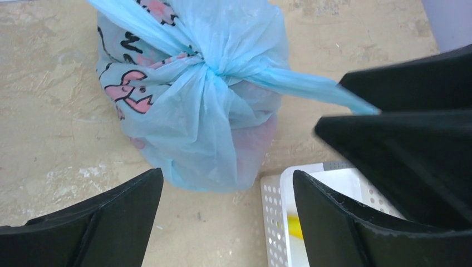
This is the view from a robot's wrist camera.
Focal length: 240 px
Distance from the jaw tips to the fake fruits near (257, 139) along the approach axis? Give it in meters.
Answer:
0.106 meters
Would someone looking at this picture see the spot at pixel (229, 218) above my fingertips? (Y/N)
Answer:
N
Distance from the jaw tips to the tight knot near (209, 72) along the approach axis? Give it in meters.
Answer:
0.112 meters
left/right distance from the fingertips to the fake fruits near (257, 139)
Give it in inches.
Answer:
right 1.2 inches
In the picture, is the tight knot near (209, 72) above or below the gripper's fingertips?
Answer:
above
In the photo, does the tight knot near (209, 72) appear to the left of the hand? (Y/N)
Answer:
Y
